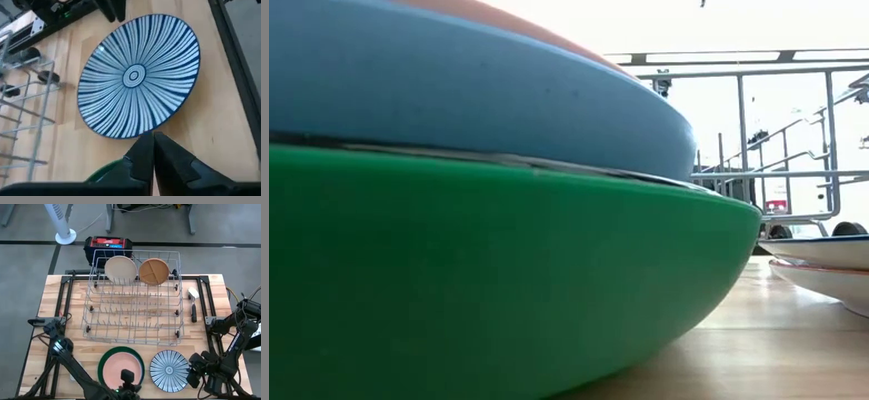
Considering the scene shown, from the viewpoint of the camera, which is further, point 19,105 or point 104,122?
point 19,105

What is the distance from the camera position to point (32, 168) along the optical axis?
0.382 m

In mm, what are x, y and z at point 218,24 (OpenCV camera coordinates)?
(132, -111, 305)

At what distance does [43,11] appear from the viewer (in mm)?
500

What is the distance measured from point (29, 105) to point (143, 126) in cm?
32.2

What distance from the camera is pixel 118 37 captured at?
36.7 centimetres

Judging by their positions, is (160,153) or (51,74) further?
(51,74)

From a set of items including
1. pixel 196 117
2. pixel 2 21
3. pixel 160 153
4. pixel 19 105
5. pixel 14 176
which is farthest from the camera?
pixel 2 21

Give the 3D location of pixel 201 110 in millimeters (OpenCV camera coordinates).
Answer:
(94, 16, 266)

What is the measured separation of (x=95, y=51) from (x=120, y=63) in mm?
62

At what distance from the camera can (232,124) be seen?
0.787 ft

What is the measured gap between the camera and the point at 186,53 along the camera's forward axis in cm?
27.7

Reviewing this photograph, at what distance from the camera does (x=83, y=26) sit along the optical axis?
1.605ft

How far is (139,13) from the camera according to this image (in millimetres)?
408

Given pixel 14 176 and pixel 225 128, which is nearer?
pixel 225 128

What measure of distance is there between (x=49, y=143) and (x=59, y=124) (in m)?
0.040

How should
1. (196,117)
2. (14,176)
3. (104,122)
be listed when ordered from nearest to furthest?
1. (196,117)
2. (104,122)
3. (14,176)

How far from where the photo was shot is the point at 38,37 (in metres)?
0.557

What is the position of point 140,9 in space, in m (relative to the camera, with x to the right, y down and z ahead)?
(0.021, -0.176, 0.410)

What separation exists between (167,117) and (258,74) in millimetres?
1031

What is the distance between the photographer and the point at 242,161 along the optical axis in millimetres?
219

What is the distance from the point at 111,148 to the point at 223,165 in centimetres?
16.2

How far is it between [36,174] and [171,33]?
341mm
